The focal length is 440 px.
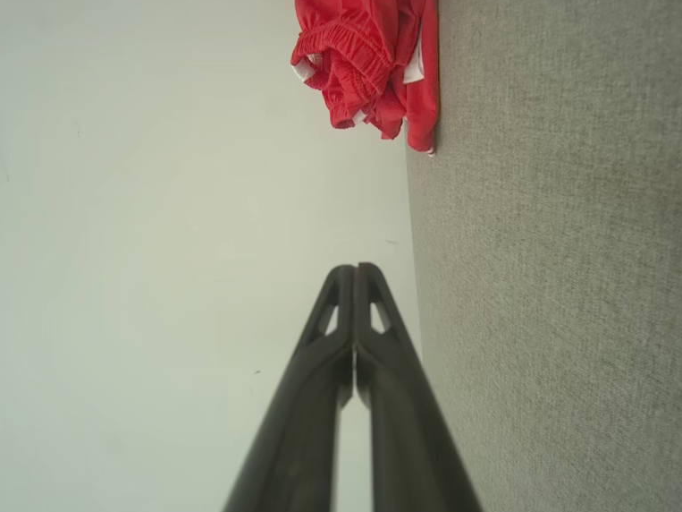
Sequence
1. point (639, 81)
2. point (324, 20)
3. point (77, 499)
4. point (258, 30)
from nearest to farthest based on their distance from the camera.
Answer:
point (639, 81) → point (324, 20) → point (258, 30) → point (77, 499)

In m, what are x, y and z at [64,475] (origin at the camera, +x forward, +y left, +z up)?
(0.708, 0.437, -0.348)

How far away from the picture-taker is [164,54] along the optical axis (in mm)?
540

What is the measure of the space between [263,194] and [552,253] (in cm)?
47.8

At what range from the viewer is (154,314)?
25.53 inches

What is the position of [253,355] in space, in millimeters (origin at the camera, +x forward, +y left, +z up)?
(680, 132, -152)

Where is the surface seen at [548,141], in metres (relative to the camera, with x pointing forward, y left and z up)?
(0.163, -0.079, 0.044)

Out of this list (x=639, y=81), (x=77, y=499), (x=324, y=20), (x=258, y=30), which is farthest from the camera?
(x=77, y=499)

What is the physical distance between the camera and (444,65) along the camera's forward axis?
0.26 metres

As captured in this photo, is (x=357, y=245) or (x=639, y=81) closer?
(x=639, y=81)

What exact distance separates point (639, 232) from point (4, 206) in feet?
2.35

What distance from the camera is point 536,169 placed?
6.81 inches

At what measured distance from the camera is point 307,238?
62.5 cm

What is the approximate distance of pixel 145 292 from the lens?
2.088ft

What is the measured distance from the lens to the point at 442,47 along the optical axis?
25.8 centimetres

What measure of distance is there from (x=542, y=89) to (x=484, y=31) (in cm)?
5.9

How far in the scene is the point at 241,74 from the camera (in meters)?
0.55

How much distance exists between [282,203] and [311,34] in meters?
0.31

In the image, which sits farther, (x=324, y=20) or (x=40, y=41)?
(x=40, y=41)

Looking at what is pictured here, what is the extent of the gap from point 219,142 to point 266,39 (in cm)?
13.7

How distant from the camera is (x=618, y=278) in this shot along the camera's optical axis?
13.2 cm

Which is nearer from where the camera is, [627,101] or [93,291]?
[627,101]

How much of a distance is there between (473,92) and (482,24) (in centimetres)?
3.2
